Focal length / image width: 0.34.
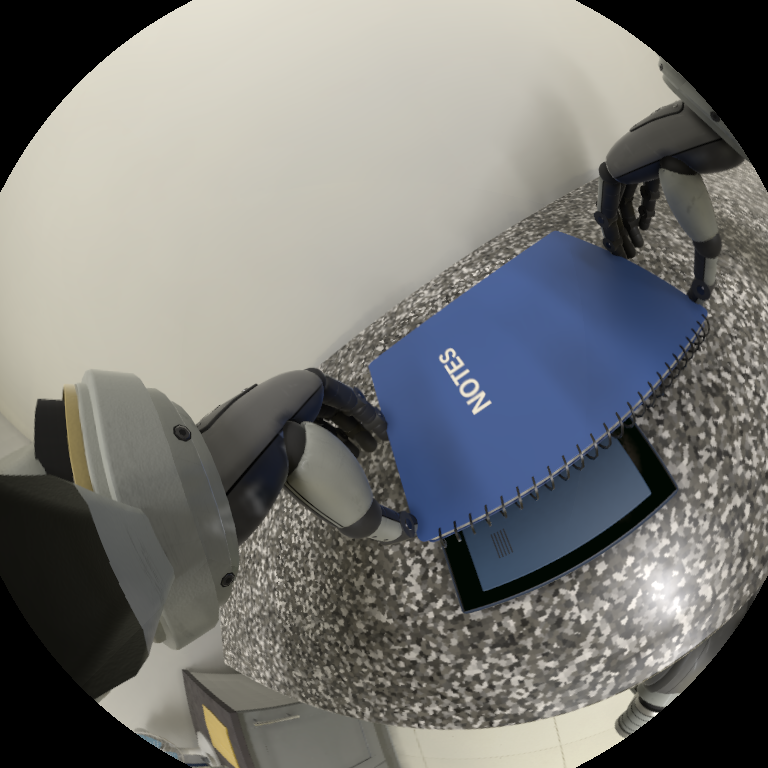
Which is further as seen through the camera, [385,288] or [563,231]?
[385,288]

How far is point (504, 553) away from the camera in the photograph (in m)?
0.113

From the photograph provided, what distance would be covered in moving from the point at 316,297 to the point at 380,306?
102mm

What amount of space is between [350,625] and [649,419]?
26.1 cm

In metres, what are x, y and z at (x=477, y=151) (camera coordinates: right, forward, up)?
(0.134, 0.247, 0.334)

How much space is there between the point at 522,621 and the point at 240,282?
1.538 feet

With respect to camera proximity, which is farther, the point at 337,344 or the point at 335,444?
the point at 337,344

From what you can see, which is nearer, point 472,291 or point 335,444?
point 335,444

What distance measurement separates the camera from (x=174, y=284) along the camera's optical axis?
28.6 cm

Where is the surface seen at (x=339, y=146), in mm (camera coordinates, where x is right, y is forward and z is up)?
(-56, 226, 300)

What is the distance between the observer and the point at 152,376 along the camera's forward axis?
0.373m

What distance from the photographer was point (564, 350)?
0.115 m

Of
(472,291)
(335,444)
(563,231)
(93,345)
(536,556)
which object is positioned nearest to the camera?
(335,444)

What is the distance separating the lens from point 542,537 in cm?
10.5

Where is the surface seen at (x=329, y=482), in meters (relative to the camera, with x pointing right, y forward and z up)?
(-0.016, 0.073, -0.030)

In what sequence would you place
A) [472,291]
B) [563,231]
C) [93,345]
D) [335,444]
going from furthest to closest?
[93,345], [563,231], [472,291], [335,444]

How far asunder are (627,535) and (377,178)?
421mm

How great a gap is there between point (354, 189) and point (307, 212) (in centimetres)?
6.9

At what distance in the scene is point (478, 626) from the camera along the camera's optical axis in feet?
0.327

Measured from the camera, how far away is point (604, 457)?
0.104 metres

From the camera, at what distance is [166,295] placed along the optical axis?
291 millimetres

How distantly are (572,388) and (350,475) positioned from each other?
4.29 inches

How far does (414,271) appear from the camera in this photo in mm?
369
